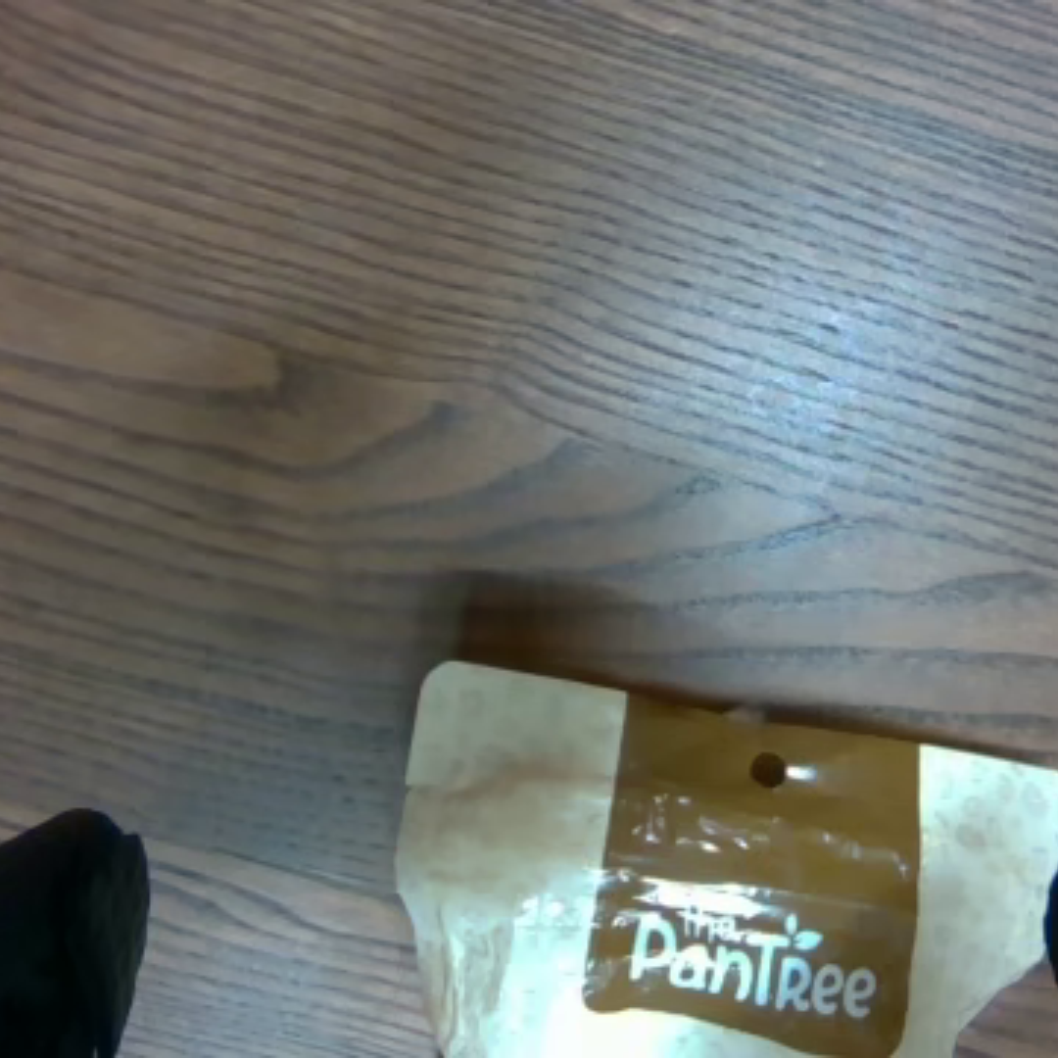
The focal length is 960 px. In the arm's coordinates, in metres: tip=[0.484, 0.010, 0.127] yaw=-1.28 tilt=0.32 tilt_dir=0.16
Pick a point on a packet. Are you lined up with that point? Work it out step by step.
Packet: at (703, 883)
Where the gripper would land: (560, 596)
Error right in the image ~ 0.029 m
Error up in the image ~ -0.052 m
Image right, in the arm's axes = (cos(yaw), sin(yaw)) = (cos(-1.28), sin(-1.28)) = (0.287, -0.958)
Image up, in the arm's axes = (-sin(yaw), cos(yaw)) = (0.958, 0.287)
Move = error right * image right + error up * image up = 0.029 * (0.287, -0.958) + (-0.052) * (0.958, 0.287) = (-0.041, -0.043) m
New position = tip + move = (0.484, 0.010) + (-0.041, -0.043) = (0.443, -0.033) m
Distance to move = sqrt((-0.041)**2 + (-0.043)**2) = 0.059 m
Lined up (within 0.02 m)? 0.059 >= 0.02, so no
